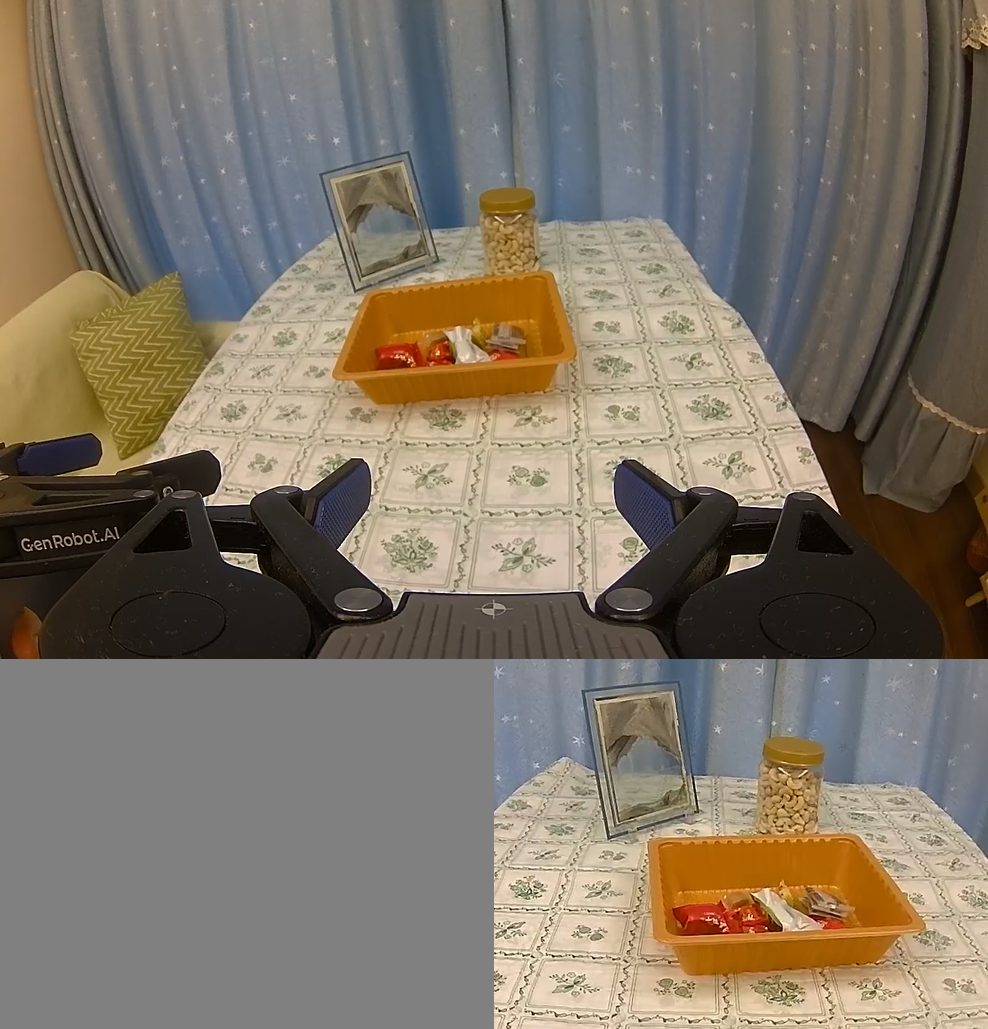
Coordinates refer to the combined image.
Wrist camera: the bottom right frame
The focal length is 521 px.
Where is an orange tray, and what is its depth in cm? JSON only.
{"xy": [785, 950], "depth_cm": 49.8}
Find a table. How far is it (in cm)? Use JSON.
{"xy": [604, 1026], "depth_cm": 44.9}
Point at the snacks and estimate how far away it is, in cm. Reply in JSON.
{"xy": [764, 912], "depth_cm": 57.9}
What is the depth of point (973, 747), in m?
1.069
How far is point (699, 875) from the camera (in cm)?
63.7
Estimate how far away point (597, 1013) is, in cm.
46.1
